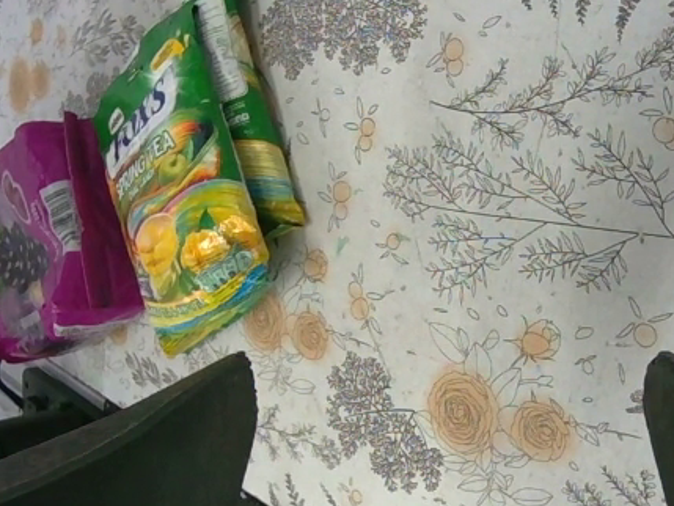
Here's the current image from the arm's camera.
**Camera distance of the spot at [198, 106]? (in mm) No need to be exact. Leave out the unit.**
372

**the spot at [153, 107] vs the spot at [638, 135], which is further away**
spot at [153, 107]

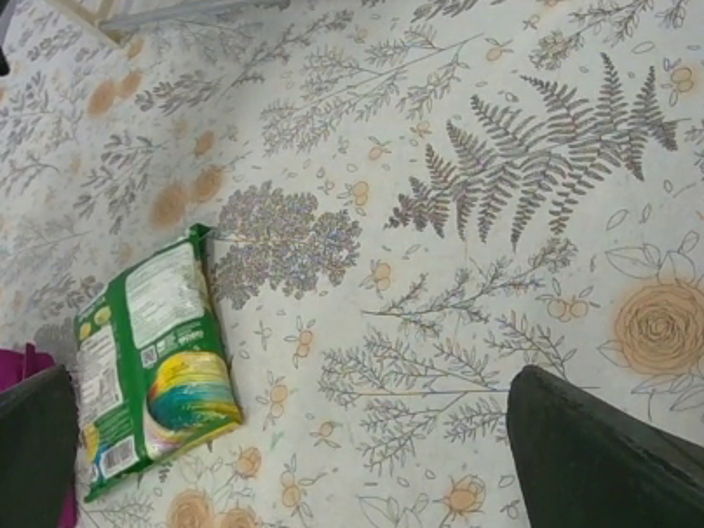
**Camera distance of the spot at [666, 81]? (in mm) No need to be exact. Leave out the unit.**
374

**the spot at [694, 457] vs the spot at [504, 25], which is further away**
spot at [504, 25]

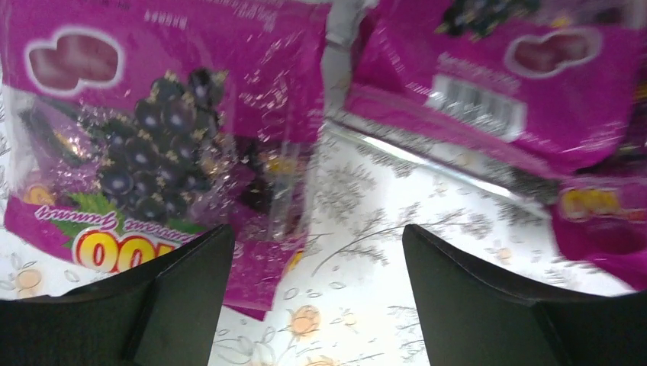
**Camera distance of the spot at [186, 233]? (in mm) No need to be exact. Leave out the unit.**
152

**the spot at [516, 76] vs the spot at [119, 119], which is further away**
spot at [516, 76]

